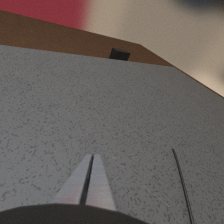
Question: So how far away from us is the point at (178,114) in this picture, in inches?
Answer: 13.1 in

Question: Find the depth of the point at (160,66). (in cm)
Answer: 65.3 cm

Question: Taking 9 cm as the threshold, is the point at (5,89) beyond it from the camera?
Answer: Yep

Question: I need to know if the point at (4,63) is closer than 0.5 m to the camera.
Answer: Yep

